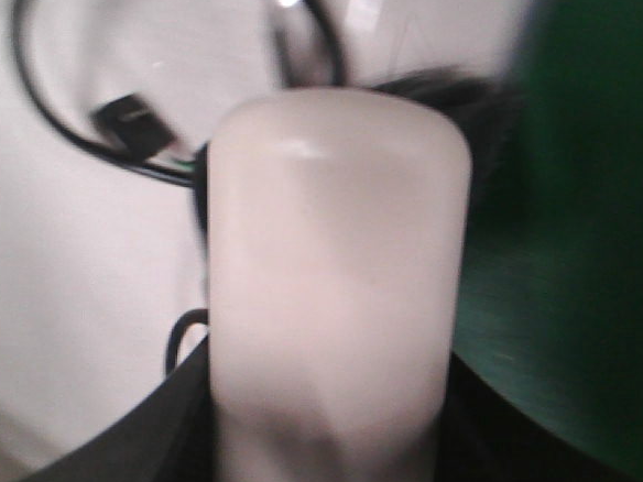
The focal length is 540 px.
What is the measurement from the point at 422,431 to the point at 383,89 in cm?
11.6

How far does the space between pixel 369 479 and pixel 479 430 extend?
0.02 meters

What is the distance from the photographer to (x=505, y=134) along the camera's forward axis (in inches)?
6.54

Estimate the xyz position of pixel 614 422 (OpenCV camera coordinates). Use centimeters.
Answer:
(10.0, 6.2, 18.9)

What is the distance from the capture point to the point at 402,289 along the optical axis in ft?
0.29

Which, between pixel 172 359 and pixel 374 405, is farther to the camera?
pixel 172 359

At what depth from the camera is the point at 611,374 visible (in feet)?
0.60

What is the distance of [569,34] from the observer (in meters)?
0.15

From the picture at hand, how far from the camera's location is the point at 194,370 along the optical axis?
0.332 ft

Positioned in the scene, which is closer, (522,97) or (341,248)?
(341,248)

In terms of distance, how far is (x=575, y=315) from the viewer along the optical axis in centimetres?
18.1

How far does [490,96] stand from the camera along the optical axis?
163mm

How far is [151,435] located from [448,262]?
0.06 m

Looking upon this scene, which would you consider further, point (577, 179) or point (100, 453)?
point (577, 179)

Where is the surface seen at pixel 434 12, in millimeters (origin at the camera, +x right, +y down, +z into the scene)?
(34, -69, 163)

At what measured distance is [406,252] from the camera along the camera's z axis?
0.09m

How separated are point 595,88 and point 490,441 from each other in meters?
0.11

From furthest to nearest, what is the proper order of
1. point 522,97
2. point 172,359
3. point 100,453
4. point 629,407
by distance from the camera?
point 172,359 → point 629,407 → point 522,97 → point 100,453

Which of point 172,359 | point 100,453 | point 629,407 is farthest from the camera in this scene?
point 172,359

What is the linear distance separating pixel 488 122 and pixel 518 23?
2.8 centimetres

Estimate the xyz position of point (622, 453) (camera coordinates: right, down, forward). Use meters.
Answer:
(0.104, 0.073, 0.191)

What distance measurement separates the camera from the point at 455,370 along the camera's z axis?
0.10 meters
